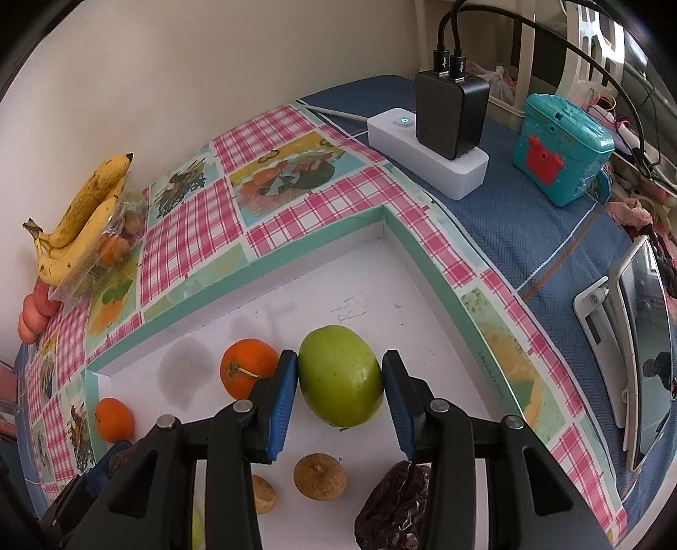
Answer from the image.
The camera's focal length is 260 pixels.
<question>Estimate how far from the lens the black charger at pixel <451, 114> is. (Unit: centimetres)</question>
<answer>About 13.3 centimetres</answer>
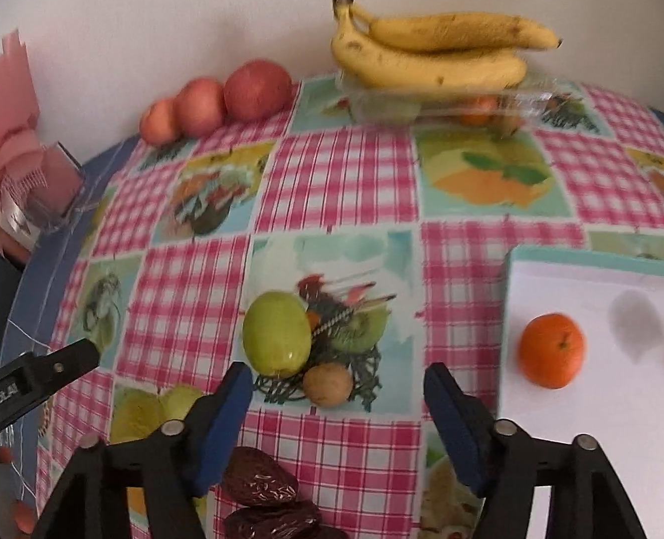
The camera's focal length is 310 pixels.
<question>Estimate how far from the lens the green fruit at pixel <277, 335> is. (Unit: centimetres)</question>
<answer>About 15.4 centimetres</answer>
